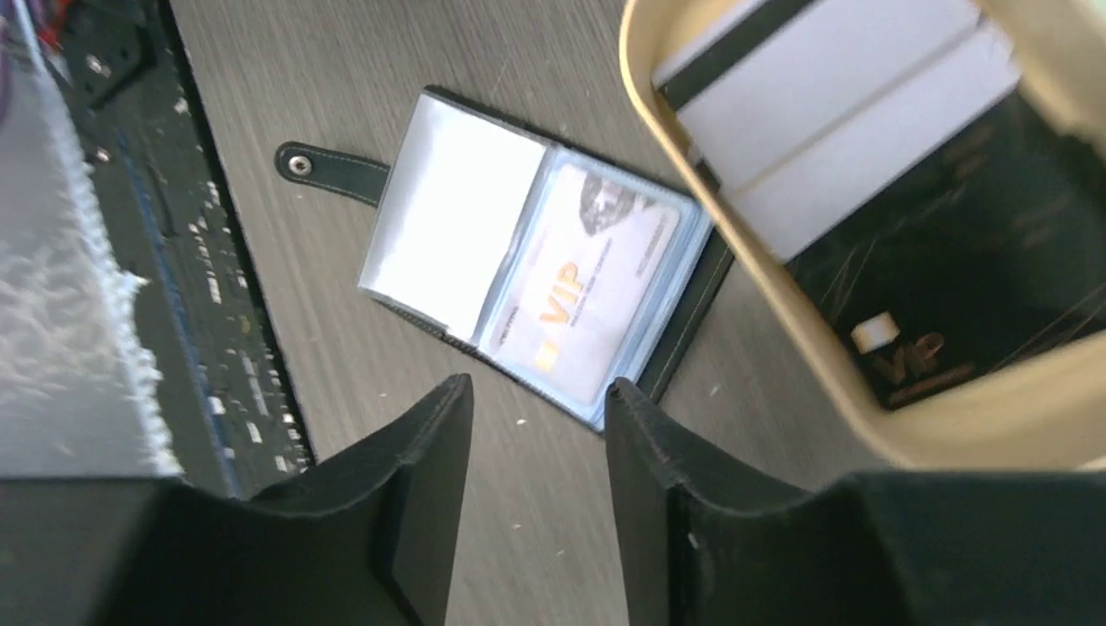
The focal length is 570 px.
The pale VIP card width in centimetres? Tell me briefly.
Measured across, the pale VIP card comes to 5.3 centimeters.
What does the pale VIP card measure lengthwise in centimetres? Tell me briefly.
The maximum extent of the pale VIP card is roughly 8.3 centimeters.
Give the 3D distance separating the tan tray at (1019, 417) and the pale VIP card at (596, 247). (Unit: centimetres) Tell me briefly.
From the tan tray at (1019, 417) to the pale VIP card at (596, 247) it is 14.8 centimeters.
